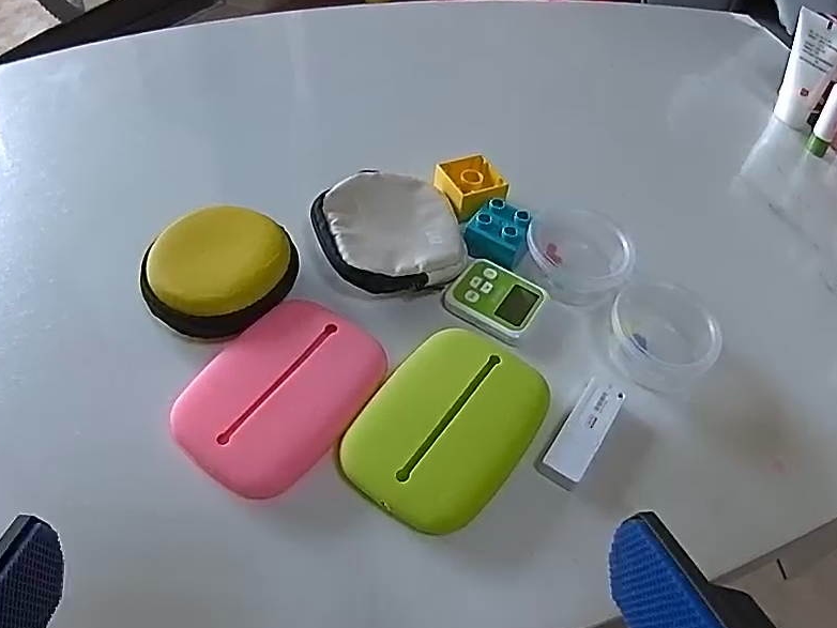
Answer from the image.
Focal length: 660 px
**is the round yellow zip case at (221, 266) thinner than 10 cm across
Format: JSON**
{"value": true}

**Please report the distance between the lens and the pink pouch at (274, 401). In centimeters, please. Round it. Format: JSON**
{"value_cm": 28}

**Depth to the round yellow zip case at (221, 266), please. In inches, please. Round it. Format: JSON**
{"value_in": 12}

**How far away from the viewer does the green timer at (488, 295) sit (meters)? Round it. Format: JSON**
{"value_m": 0.33}

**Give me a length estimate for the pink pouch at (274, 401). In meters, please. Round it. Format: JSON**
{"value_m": 0.10}

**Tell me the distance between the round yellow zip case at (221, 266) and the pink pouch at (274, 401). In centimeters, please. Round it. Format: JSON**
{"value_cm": 8}

